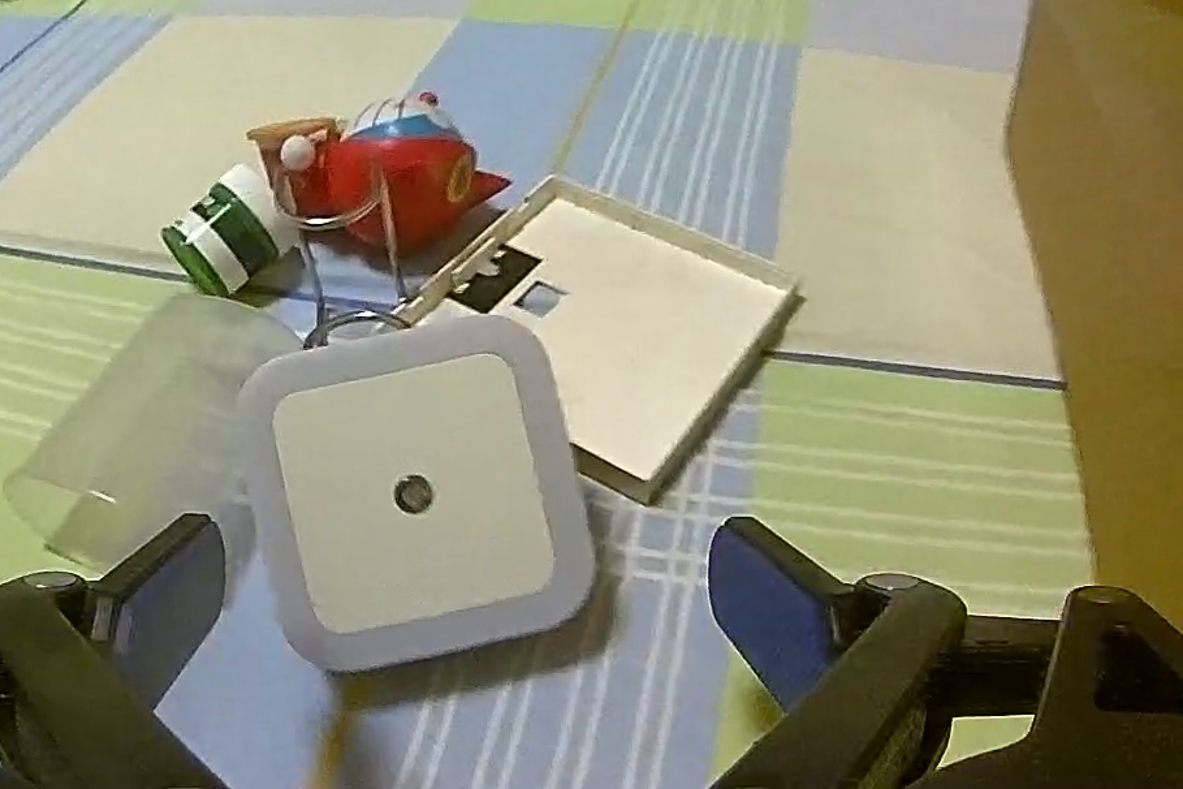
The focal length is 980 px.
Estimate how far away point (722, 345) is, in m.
0.257
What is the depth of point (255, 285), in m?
0.298
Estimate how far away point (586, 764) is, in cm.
17.8
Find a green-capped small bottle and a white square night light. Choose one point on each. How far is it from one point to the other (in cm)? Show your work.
Green-capped small bottle: pixel (224, 246), depth: about 27.9 cm
White square night light: pixel (411, 488), depth: about 18.7 cm
Gap across the image: about 8.0 cm
Depth gap = 27.9 - 18.7 = 9.2 cm
Total distance = sqrt(gap across the image^2 + depth gap^2) = sqrt(8.0^2 + 9.2^2) = 12.2 cm
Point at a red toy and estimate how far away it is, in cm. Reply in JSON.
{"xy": [400, 167], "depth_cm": 27.1}
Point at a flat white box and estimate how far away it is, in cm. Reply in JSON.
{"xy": [630, 318], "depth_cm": 26.9}
